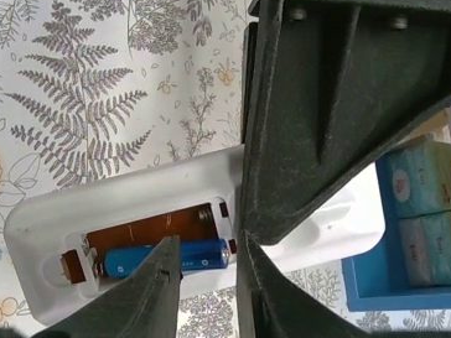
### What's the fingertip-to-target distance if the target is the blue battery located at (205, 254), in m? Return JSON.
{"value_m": 0.013}

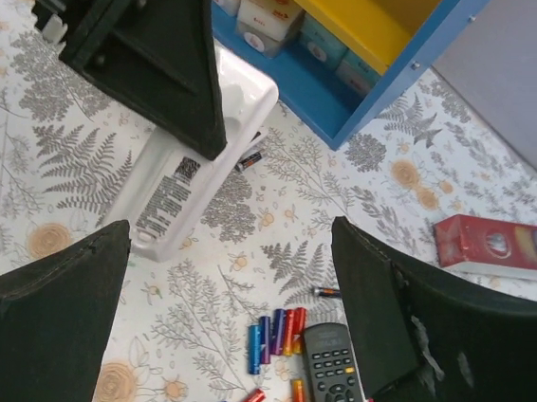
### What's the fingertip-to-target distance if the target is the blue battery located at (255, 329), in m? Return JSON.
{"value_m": 0.240}

